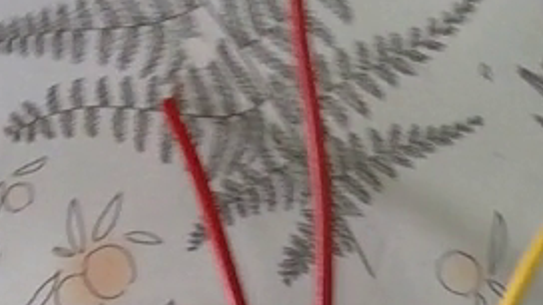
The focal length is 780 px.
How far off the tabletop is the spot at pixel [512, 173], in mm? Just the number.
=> 0
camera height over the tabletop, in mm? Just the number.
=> 148
